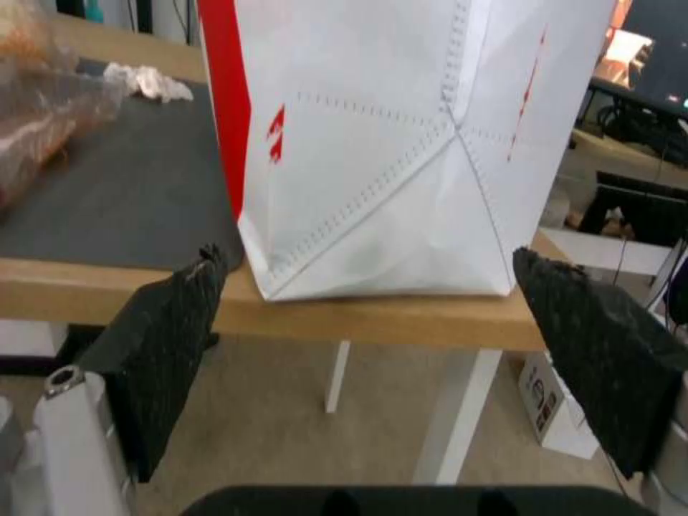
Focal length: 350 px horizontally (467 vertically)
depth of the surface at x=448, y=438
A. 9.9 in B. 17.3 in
B
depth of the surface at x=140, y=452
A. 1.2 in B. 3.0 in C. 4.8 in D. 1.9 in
B
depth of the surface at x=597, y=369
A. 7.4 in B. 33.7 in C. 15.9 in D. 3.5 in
D
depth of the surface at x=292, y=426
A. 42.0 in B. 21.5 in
A
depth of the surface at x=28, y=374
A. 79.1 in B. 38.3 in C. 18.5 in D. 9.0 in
B
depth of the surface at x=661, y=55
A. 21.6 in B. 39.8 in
B
